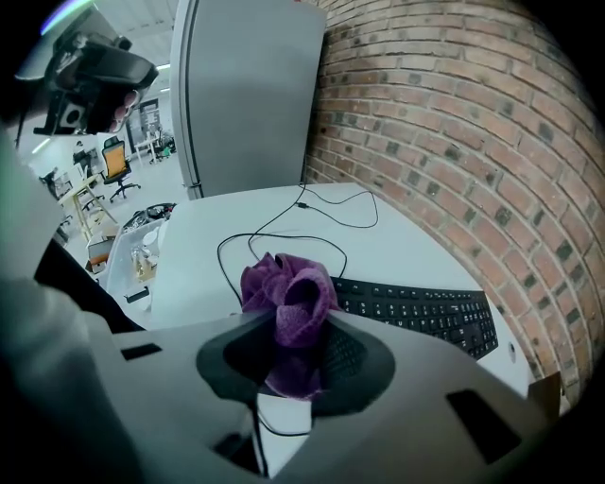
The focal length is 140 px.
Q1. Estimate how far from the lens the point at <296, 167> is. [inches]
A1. 26.9 in.

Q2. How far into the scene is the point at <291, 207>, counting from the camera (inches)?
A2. 12.9 in.

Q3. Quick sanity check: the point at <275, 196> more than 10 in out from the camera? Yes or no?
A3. Yes.

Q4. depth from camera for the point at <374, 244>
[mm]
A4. 270 mm.

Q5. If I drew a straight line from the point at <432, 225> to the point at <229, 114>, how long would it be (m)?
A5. 0.765 m.

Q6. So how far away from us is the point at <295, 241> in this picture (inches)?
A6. 9.7 in.

